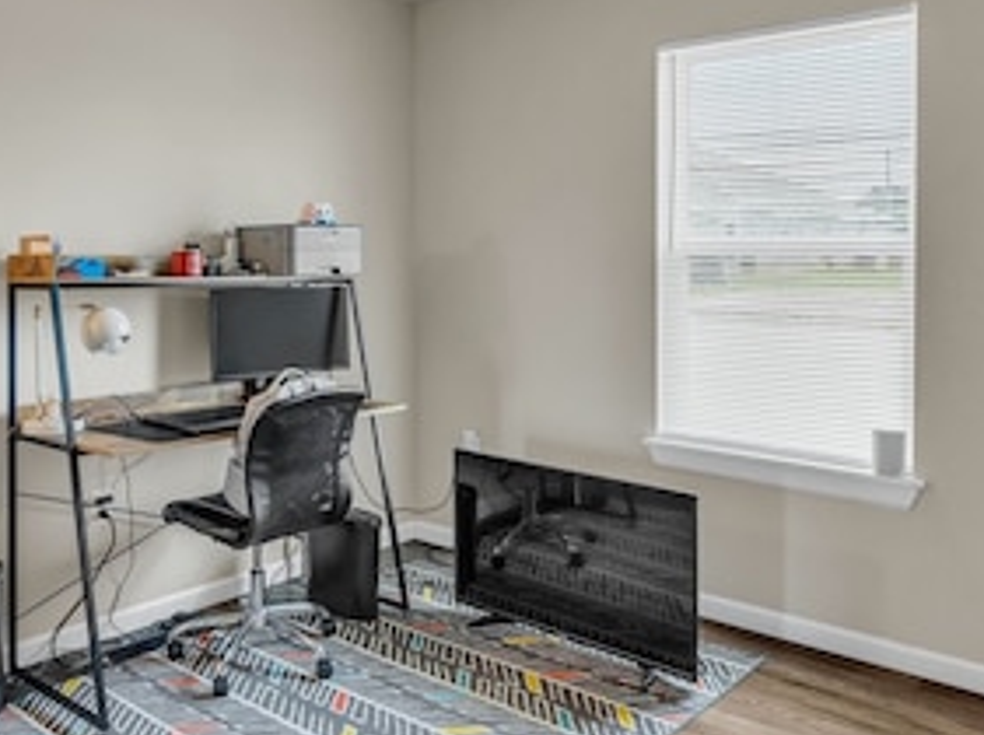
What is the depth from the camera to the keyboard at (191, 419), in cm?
319.6
